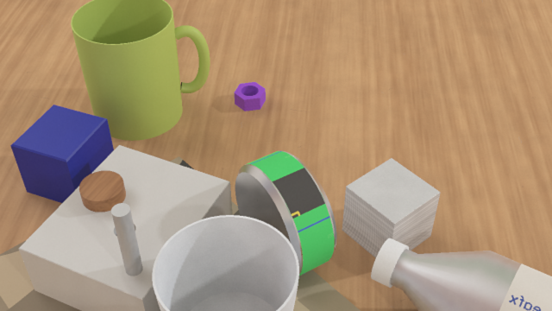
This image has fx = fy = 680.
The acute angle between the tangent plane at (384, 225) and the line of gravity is 0 deg.
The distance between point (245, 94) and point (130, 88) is 12.3 cm.
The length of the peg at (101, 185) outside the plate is 1.1 cm.
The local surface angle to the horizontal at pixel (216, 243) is 84 deg.
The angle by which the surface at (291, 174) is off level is 9 deg.
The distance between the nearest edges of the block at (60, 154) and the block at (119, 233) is 2.0 cm.
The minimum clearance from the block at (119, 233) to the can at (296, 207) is 0.5 cm.
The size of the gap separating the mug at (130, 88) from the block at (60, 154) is 2.9 cm.
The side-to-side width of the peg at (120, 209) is 1.1 cm.
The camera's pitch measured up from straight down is 48 deg.
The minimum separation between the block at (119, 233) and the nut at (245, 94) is 13.0 cm.
